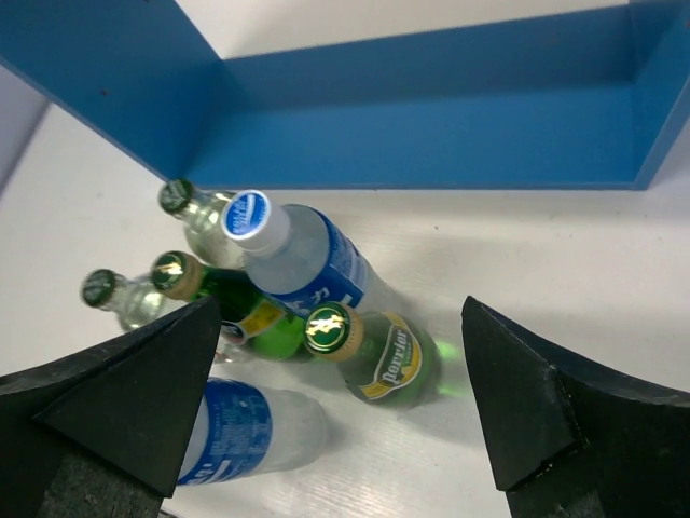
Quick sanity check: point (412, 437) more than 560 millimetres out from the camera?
No.

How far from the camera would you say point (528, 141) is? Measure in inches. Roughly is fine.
15 inches.

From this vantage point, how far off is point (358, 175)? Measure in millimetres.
444 millimetres.

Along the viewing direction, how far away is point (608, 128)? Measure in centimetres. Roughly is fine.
37 centimetres.

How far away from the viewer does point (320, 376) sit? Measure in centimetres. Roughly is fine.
39 centimetres.

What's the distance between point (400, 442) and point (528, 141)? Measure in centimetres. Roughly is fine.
29 centimetres.

